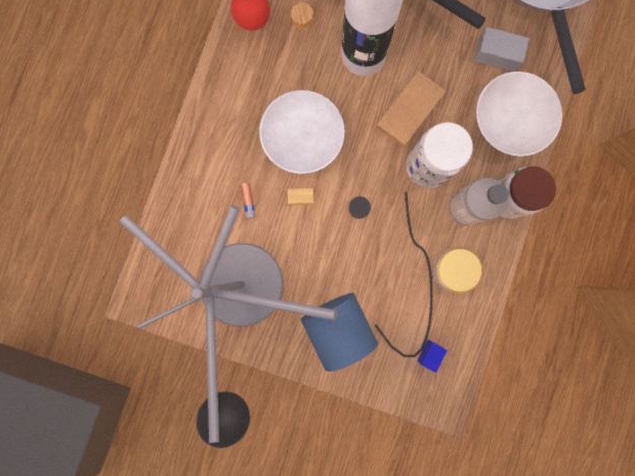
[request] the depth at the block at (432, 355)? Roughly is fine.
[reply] 795 mm
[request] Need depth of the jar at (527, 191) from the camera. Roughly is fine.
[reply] 743 mm
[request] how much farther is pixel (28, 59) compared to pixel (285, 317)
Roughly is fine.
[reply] 1015 mm
